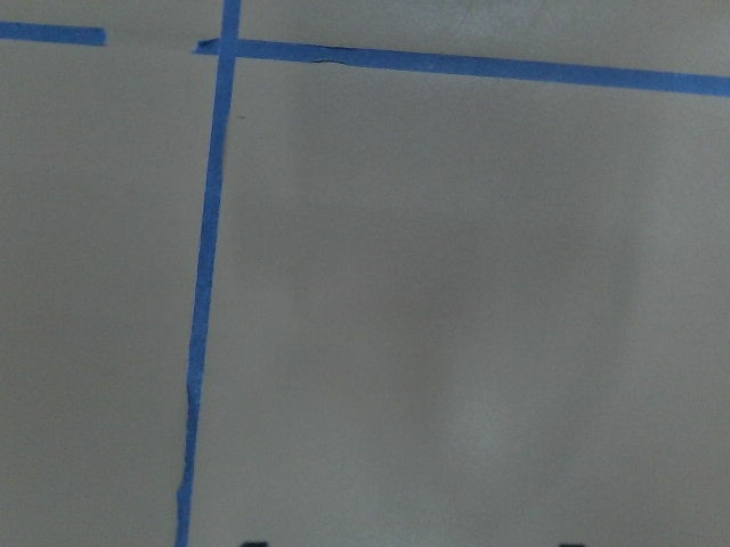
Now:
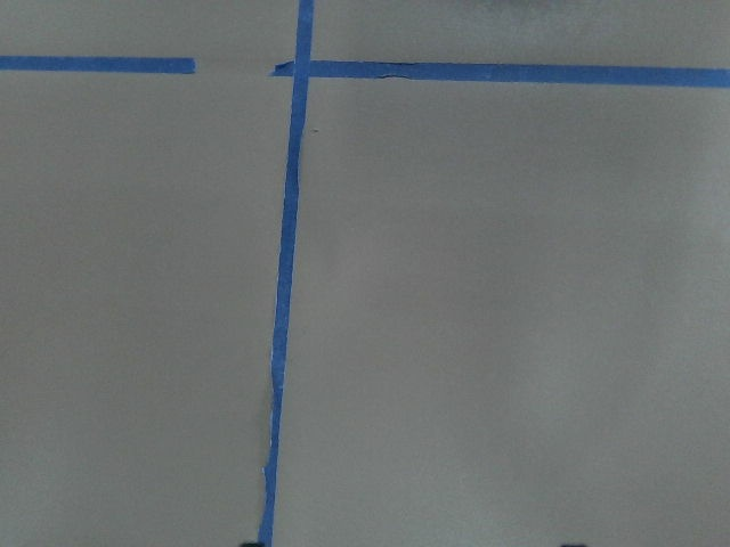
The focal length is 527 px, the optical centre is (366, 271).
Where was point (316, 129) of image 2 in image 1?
[243, 115]
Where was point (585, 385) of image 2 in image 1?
[526, 400]
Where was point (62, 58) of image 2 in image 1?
out of view
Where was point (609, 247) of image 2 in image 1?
[553, 255]
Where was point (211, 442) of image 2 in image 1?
[116, 464]
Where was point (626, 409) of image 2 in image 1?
[567, 425]
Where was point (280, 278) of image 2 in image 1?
[198, 280]
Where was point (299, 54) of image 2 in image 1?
[225, 30]
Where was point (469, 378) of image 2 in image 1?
[405, 392]
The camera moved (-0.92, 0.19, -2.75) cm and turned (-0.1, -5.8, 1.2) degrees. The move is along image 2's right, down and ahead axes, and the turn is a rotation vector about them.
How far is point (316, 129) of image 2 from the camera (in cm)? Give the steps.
In image 1: (243, 115)
Lens distortion: small
Corrected for the turn = (243, 115) rotated by (0.1, 5.8, -1.2) degrees = (295, 119)
Shift in x = 295 - 316 = -21 px
Pixels from centre = 295 - 366 = -71 px
Depth = (focal length · move right - pixels from centre · move ahead) / shift = (527 · (-0.92) - (-71) · (-2.75)) / (-21) = (-484.84 - 195.25) / (-21) = -680.09 / (-21) = 32.4 cm
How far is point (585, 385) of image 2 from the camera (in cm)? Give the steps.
In image 1: (526, 400)
Lens distortion: small
Corrected for the turn = (526, 400) rotated by (0.1, 5.8, -1.2) degrees = (589, 400)
Shift in y = 400 - 385 = 15 px
Pixels from centre = 400 - 271 = 129 px
Depth = (focal length · move down - pixels from centre · move ahead) / shift = (527 · 0.19 - 129 · (-2.75)) / 15 = (100.13 - (-354.75)) / 15 = 454.88 / 15 = 30.3 cm
